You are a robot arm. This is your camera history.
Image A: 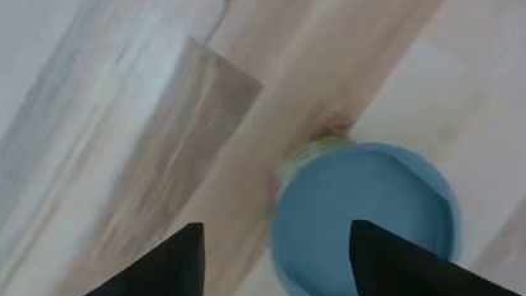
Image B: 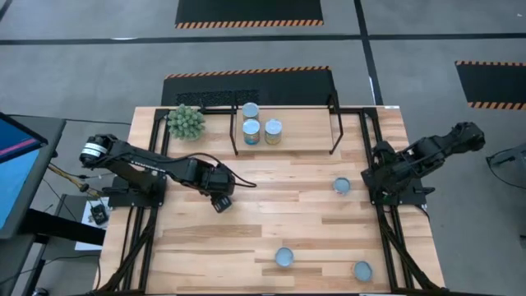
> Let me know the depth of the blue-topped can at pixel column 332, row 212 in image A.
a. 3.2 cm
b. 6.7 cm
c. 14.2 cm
c.
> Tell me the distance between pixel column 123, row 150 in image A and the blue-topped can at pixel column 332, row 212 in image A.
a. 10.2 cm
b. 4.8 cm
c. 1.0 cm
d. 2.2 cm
a.
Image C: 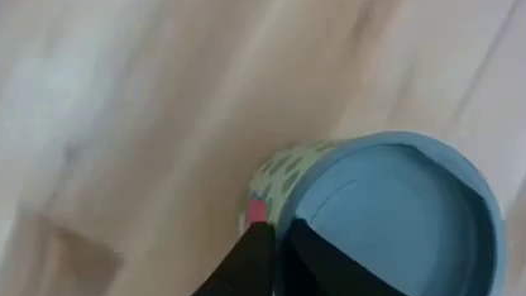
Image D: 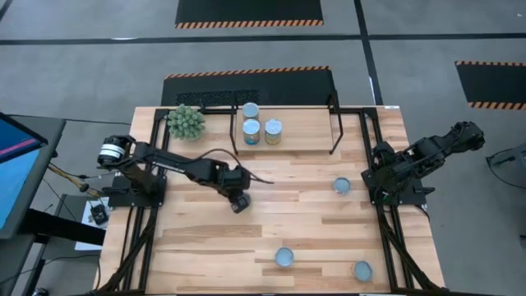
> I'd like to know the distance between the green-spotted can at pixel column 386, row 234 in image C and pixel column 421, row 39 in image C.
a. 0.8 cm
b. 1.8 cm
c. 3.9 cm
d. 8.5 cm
d.
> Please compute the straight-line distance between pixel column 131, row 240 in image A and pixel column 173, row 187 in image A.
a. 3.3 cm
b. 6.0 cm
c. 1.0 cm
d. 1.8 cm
a.
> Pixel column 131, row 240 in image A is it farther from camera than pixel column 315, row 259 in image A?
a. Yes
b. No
a.
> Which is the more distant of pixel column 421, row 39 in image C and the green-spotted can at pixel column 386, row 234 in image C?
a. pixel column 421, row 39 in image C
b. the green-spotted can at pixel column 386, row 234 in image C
a.
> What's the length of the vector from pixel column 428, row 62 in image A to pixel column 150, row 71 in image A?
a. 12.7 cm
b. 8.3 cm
a.
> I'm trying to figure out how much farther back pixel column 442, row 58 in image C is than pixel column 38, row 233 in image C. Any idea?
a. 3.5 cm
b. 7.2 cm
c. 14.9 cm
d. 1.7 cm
a.
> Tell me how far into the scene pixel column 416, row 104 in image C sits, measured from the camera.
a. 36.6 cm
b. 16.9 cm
b.
